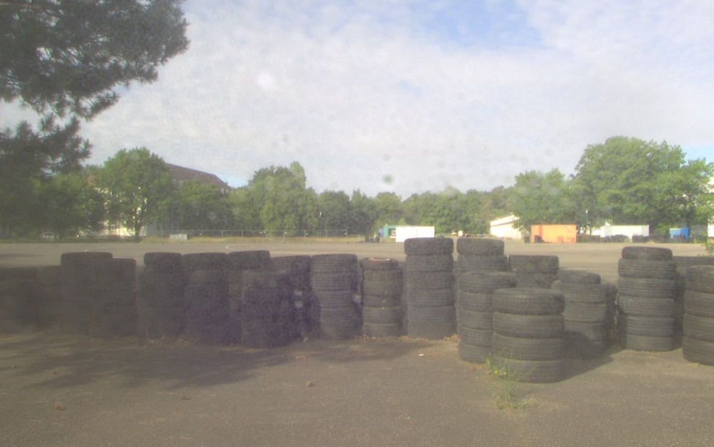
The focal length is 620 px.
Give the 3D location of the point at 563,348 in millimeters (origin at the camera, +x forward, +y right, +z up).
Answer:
(5833, 1926, -1117)

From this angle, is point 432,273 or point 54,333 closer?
point 432,273

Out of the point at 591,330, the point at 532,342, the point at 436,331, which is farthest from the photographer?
the point at 436,331

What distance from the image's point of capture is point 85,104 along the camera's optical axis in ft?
36.5

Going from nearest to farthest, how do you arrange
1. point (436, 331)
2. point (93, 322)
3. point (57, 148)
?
1. point (436, 331)
2. point (93, 322)
3. point (57, 148)

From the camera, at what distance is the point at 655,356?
23.8ft

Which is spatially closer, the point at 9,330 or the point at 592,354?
the point at 592,354

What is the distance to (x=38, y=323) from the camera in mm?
9411

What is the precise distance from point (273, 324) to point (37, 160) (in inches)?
274

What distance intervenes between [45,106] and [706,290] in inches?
422

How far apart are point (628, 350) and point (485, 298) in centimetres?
228

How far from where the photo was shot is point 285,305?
7916 millimetres

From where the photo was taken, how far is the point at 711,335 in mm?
6778

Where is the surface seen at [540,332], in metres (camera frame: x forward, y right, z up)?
(5.75, 1.69, -0.97)

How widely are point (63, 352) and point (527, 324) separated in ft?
18.0

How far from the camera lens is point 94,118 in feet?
38.1

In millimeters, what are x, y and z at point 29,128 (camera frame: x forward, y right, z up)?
(12541, -6721, 1865)

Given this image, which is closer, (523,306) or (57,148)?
(523,306)

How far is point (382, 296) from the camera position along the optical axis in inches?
331

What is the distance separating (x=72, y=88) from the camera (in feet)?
30.6

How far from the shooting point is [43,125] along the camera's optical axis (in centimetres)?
1287

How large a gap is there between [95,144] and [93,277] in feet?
15.0

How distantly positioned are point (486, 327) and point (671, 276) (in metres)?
2.57
